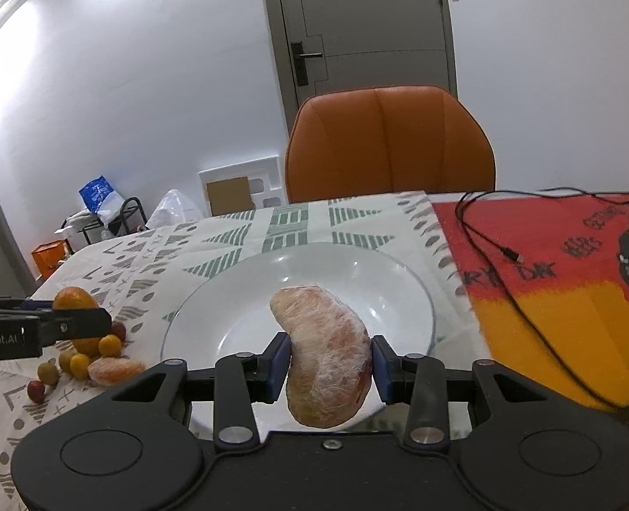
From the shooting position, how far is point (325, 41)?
1.358 meters

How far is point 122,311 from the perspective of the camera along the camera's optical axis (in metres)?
0.339

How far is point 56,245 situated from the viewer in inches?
74.10

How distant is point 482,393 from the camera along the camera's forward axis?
0.223 ft

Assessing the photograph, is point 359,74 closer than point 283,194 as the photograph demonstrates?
Yes

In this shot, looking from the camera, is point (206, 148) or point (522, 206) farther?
point (206, 148)

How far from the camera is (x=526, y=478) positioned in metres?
0.036

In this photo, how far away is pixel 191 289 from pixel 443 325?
0.267 metres

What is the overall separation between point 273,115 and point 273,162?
0.252 metres

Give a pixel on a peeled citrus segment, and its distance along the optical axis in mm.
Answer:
(115, 370), 239 mm

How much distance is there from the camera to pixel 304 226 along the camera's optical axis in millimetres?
440

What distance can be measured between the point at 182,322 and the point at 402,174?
630 millimetres

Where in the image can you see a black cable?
(513, 255)

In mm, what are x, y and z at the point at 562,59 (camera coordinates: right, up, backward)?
(663, 546, -573)

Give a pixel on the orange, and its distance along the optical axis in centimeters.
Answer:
[75, 300], 17.5 centimeters

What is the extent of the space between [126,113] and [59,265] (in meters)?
1.227

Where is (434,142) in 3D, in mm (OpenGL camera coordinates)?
(278, 265, -697)

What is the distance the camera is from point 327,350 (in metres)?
0.126

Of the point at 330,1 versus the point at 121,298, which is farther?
the point at 330,1

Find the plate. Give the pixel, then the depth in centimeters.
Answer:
(235,302), 29.8 centimeters

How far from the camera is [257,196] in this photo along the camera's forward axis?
1775 millimetres

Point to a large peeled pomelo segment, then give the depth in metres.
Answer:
(327, 359), 0.123 metres
